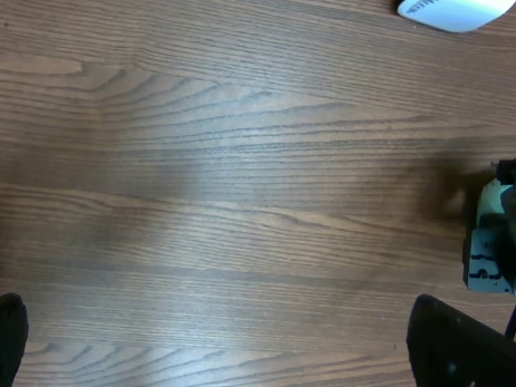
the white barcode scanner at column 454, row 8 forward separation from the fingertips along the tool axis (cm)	31.2
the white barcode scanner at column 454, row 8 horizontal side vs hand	right
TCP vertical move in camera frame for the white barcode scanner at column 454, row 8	up
